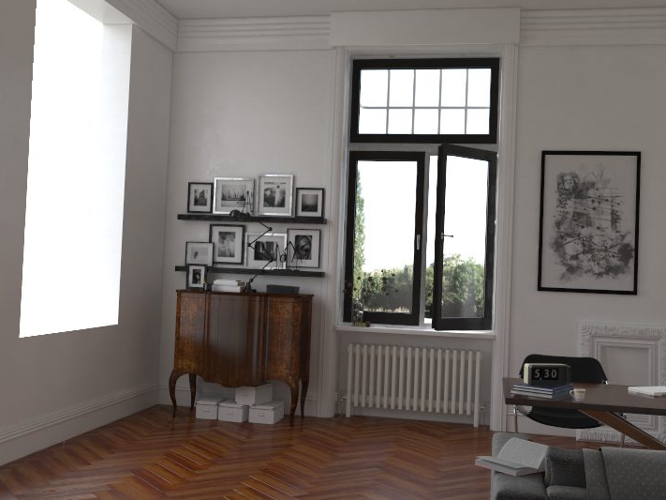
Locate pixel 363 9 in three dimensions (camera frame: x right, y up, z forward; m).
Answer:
(0.30, 2.34, 8.08)

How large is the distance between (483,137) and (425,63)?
96cm

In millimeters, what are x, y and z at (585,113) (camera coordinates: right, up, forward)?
(2372, 1284, 7846)

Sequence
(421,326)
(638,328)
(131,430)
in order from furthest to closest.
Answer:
(421,326)
(638,328)
(131,430)

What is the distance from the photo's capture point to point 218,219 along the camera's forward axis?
8.29 m

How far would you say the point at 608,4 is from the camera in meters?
7.68

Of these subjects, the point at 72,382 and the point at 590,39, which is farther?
the point at 590,39

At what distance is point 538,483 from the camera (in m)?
3.34

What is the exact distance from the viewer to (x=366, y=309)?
8.45 metres

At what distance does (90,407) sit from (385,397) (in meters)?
2.84

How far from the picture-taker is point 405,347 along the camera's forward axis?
830cm

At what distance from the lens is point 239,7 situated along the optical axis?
815cm

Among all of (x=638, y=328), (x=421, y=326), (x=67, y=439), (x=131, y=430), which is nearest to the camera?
(x=67, y=439)

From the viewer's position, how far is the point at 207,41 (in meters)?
8.51

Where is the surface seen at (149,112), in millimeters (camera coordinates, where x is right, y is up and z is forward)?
(-1799, 1349, 8076)

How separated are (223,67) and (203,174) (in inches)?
44.1

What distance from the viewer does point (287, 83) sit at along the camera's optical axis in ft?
27.5

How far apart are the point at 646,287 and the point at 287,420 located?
11.7 feet

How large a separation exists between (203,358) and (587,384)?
3570 millimetres

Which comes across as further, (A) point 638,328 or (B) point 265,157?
(B) point 265,157

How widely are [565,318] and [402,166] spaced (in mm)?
2171

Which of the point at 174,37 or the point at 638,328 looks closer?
the point at 638,328

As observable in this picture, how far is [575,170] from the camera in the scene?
7831 mm
